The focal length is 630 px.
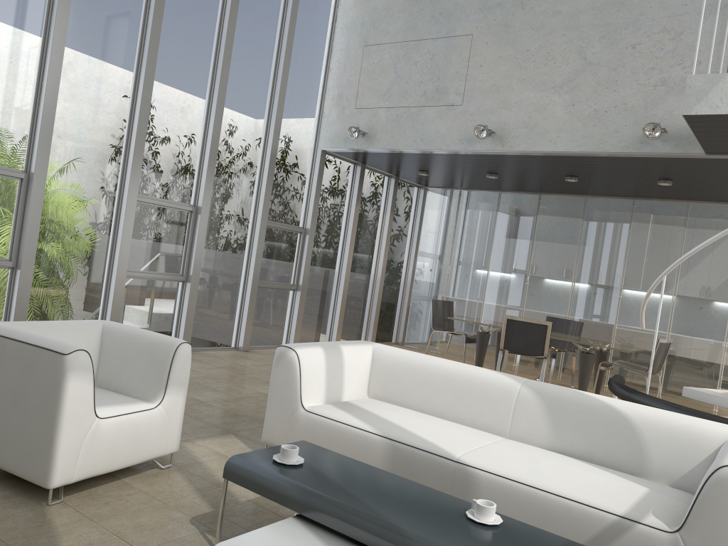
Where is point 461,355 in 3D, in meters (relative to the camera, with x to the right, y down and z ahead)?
(1.55, 1.31, 9.99)

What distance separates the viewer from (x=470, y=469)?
3057 mm

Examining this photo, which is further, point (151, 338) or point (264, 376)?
point (264, 376)

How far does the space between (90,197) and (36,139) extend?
2.40 feet

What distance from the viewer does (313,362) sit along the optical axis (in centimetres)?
383

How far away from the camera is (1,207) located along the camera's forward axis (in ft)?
17.5

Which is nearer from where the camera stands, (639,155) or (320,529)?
(320,529)

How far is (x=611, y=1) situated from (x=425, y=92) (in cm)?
218

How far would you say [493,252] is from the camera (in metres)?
9.83

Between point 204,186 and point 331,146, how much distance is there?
6.68ft

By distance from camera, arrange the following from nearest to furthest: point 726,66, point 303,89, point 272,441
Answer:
point 272,441
point 726,66
point 303,89

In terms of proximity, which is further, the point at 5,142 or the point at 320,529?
the point at 5,142

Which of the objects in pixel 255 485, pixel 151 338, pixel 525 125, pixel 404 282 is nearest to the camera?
pixel 255 485

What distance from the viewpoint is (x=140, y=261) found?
6482mm

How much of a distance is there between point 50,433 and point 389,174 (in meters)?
7.62

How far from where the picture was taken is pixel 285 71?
765 centimetres

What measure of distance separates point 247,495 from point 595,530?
1.67 m

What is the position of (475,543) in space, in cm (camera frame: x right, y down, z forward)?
(37, 90, 209)

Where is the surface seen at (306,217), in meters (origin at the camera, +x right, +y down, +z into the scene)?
(-0.76, -0.74, 8.41)

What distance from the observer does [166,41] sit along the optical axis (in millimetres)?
6401

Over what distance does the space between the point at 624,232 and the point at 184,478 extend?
7201 mm

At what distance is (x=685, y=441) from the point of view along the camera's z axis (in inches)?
124

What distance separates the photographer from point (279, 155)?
25.9ft
